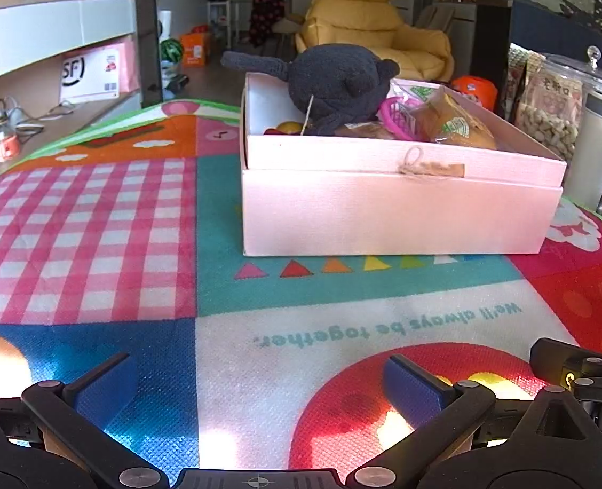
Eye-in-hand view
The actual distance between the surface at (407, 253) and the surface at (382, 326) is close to 6.3 centimetres.
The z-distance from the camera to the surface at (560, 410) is 7.7 centimetres.
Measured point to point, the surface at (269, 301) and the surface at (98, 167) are 22.1 centimetres apart.
